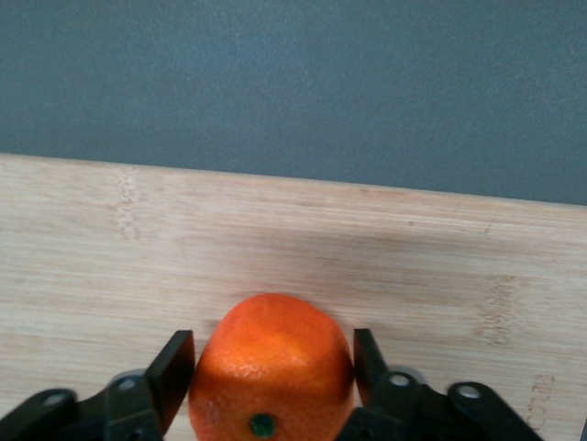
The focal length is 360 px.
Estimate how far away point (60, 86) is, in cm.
17.2
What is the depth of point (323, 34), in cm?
16.4
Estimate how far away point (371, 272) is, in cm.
17.0
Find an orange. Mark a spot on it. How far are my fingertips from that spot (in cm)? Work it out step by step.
Where the fingertips would meet: pixel (273, 358), depth ~ 16.4 cm
Orange: pixel (271, 367), depth ~ 12.7 cm
Ahead = object depth - fingertip depth = 12.7 - 16.4 = -3.7 cm
Right of the fingertips ~ 0.1 cm
Down from the fingertips ~ -1.1 cm
Total distance = sqrt(ahead**2 + right**2 + down**2) = sqrt((-3.7)**2 + 0.1**2 + (-1.1)**2) = 3.9 cm
